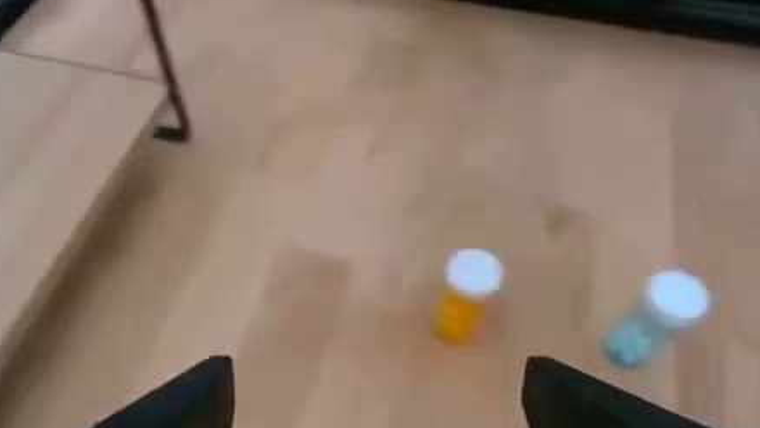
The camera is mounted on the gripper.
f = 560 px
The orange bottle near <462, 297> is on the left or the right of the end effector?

right

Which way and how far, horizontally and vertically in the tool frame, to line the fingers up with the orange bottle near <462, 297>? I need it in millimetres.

right by 56 millimetres and down by 41 millimetres

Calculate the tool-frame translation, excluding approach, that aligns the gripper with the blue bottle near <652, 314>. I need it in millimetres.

right by 145 millimetres and down by 47 millimetres

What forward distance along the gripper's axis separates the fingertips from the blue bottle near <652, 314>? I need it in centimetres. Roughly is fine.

about 15 centimetres

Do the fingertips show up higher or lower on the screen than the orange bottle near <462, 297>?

lower

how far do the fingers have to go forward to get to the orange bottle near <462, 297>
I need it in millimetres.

about 156 millimetres

